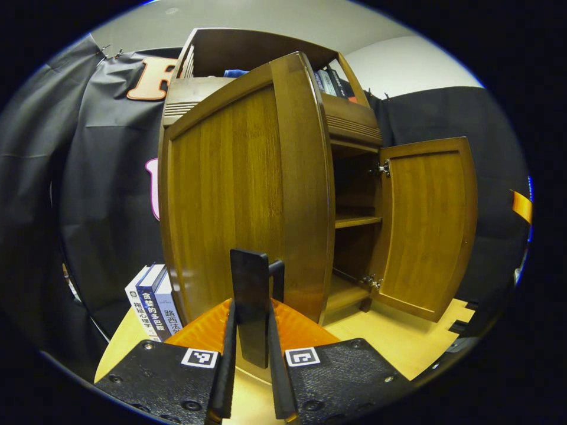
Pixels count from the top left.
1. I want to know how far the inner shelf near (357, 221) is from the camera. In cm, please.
43
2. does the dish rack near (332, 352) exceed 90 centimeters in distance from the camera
Not in the image.
